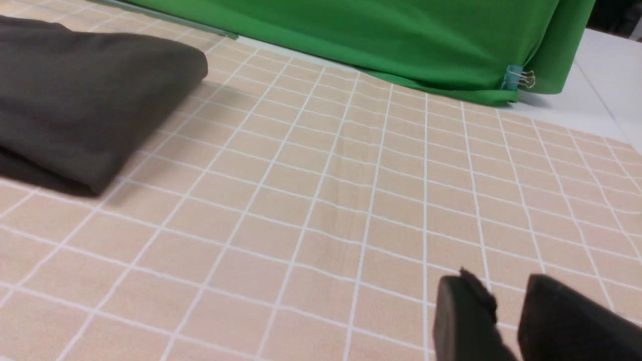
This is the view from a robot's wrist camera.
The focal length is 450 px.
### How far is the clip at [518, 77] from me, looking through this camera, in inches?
Its depth is about 22.8 in.

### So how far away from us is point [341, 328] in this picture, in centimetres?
Maybe 25.5 cm.

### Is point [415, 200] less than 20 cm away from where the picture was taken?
no

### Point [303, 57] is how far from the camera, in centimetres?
Estimated at 62.5 cm.

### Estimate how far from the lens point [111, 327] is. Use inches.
Roughly 9.0 in from the viewpoint.

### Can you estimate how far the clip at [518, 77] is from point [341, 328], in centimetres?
Best guess: 45.4 cm.

